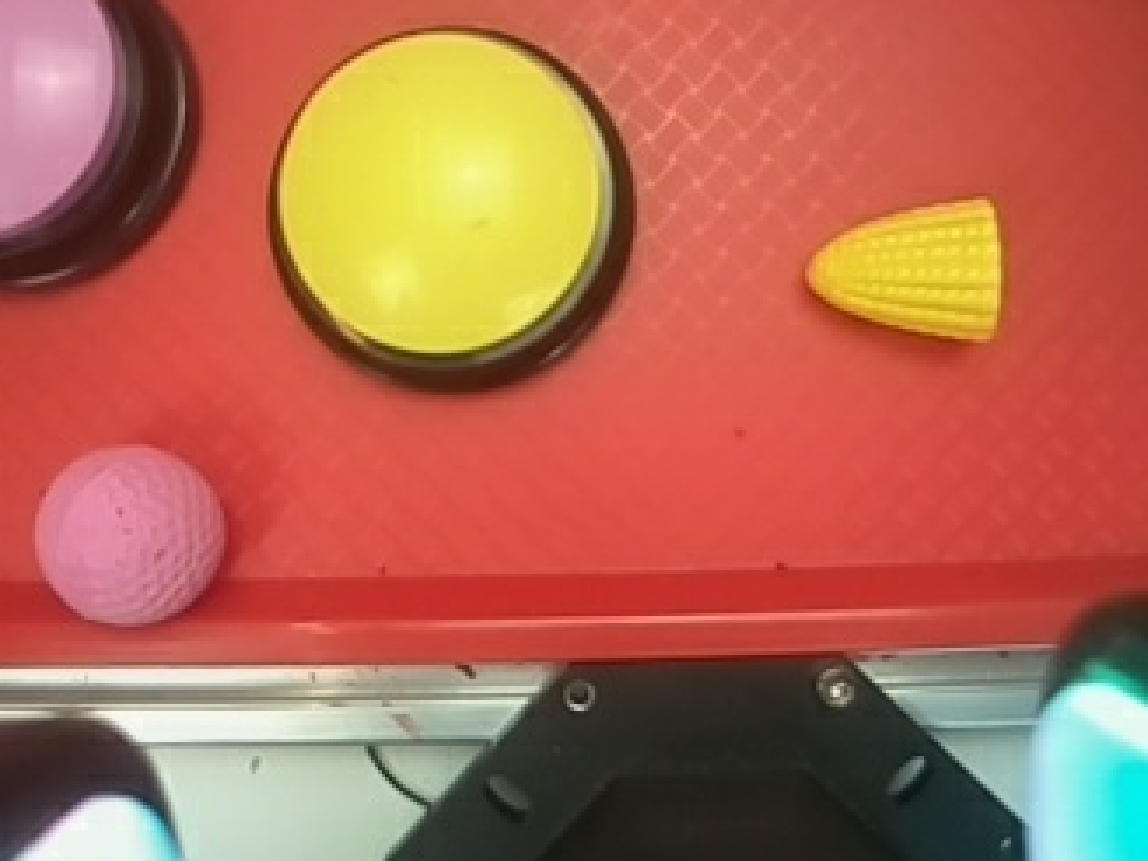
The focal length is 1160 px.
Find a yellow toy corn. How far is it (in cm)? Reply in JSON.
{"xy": [911, 267], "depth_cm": 26.6}
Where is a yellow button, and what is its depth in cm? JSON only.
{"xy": [453, 197], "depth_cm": 25.3}
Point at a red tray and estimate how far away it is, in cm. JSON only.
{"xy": [607, 565], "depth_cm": 28.6}
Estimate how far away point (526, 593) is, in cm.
28.0
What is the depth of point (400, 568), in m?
0.285
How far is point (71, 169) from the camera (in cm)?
25.9
